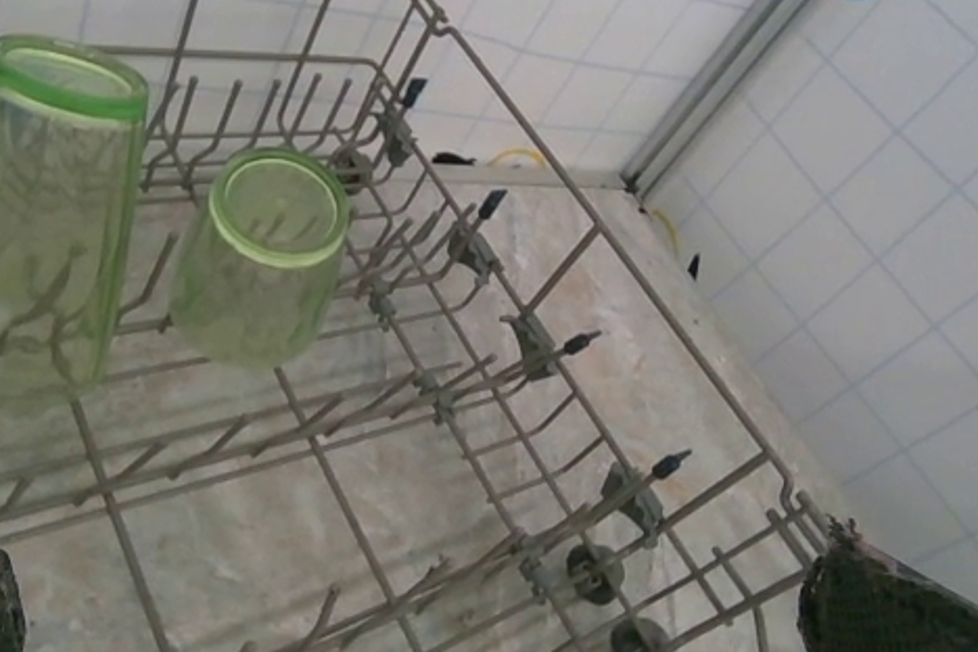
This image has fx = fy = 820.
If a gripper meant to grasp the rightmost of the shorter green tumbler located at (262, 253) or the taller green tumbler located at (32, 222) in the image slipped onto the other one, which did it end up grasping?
the taller green tumbler
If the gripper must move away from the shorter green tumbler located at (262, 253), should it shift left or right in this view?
right
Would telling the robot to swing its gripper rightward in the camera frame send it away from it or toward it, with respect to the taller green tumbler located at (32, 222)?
away from it
